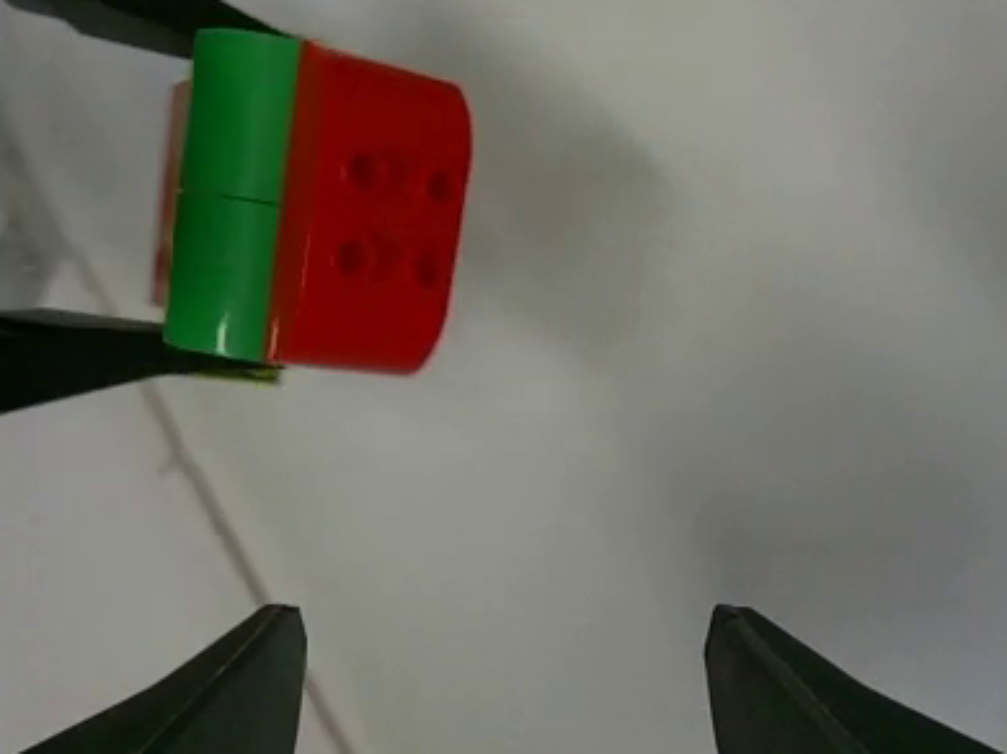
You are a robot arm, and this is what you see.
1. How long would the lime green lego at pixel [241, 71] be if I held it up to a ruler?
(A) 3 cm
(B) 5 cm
A
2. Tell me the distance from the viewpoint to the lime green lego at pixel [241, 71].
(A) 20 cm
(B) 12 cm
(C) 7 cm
A
